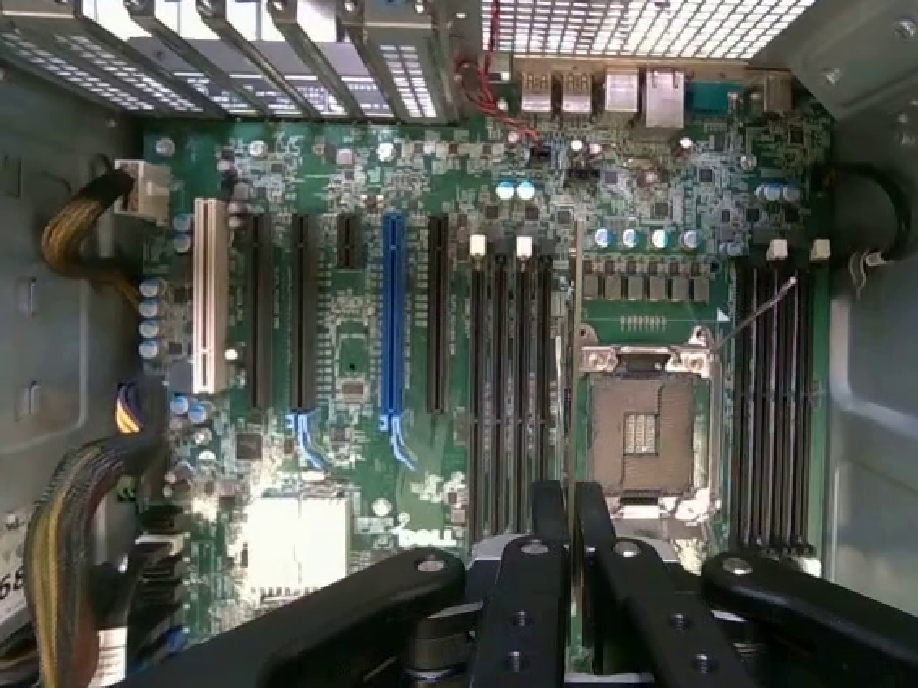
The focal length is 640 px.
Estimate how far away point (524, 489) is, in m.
0.297
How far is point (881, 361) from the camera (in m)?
0.272
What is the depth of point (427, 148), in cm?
29.7
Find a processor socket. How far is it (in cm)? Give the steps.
Position in the image: (644, 434)
Endpoints: (587, 431), (714, 431)
Apparent size = 714 - 587 = 127 px
Actual size ~ 6.1 cm
Distance = focal length * actual size / apparent size = 640 * 6.1 / 127 = 30.7 cm
